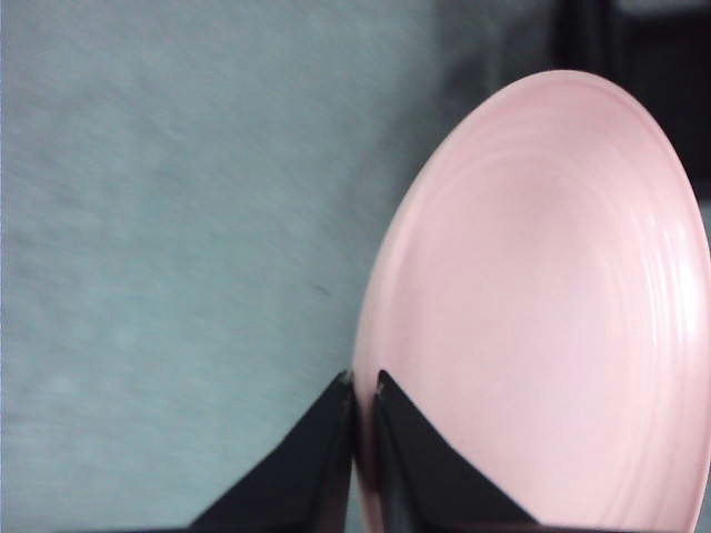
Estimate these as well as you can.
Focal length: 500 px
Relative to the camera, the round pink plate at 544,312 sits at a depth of 16.8 cm.
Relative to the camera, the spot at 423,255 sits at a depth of 13.6 cm.
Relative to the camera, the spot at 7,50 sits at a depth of 40.7 cm.
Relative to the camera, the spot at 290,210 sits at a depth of 34.5 cm.
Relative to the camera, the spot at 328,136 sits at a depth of 34.5 cm.
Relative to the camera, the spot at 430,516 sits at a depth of 6.8 cm.
